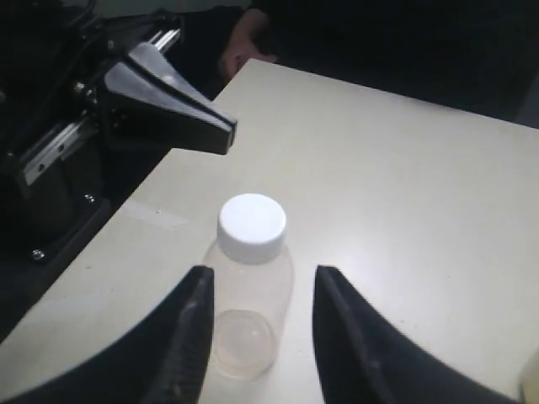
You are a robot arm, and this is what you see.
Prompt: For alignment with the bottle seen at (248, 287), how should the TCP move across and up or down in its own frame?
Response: left: 0.4 in, then down: 2.6 in

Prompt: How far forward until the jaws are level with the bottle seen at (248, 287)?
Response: about 4.0 in

